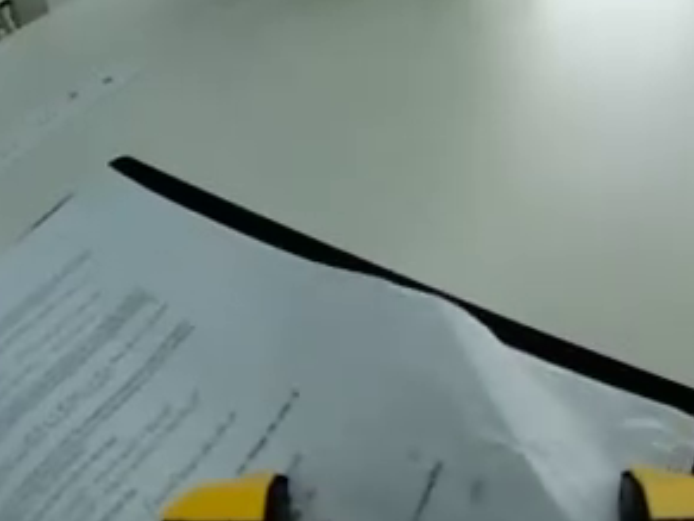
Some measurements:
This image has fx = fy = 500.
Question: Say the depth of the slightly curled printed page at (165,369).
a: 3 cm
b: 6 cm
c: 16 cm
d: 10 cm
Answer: c

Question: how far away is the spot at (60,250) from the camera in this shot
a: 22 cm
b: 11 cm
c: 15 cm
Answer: a

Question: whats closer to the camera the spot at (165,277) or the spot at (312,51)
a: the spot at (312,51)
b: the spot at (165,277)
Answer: b

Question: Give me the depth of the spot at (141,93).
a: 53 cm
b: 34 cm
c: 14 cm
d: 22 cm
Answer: b

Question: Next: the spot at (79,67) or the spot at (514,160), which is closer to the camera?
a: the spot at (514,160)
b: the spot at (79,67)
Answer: a

